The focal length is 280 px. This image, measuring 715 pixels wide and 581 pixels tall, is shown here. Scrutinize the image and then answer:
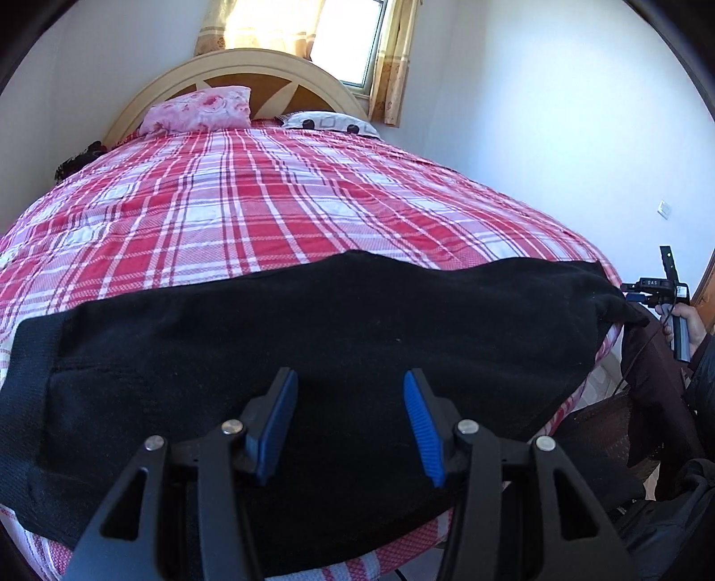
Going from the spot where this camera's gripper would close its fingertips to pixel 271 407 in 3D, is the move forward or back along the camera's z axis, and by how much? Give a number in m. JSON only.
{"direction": "back", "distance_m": 0.046}

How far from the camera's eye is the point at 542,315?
182 mm

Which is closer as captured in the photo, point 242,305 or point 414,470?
point 414,470

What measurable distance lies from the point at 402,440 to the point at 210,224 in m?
0.245

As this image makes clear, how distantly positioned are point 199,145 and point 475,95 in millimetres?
2038

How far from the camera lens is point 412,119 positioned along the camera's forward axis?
1.820 m

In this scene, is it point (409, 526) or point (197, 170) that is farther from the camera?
point (197, 170)

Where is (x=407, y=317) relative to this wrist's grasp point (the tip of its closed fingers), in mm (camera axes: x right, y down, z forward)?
(34, -28, 25)

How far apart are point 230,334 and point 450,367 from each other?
0.111 meters

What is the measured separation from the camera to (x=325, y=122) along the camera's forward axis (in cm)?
124.1

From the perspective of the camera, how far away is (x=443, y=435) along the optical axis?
0.235 feet

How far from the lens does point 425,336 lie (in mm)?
149

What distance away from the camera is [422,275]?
17.9 cm

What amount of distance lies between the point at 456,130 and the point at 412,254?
2207 millimetres

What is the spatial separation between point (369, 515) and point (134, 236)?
0.282m

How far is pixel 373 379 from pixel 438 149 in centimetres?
244.1

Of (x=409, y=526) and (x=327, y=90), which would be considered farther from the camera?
(x=327, y=90)

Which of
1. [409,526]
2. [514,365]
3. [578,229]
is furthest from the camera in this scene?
[578,229]

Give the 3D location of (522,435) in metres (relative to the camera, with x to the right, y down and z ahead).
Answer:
(0.090, 0.067, 0.110)

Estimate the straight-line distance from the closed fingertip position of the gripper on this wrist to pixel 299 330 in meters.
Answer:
0.034

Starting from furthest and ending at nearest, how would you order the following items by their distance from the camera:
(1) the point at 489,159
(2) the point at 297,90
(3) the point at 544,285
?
1. (1) the point at 489,159
2. (2) the point at 297,90
3. (3) the point at 544,285

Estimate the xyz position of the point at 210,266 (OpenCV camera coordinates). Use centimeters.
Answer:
(-10.3, -2.9, 18.2)

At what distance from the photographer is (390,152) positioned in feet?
3.165

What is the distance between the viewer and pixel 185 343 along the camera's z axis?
109 millimetres

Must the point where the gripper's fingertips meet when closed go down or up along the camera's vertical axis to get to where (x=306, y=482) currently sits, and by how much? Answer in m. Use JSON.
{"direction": "down", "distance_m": 0.031}

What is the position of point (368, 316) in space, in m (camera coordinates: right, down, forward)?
(0.010, 0.006, 0.151)

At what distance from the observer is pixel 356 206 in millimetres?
338
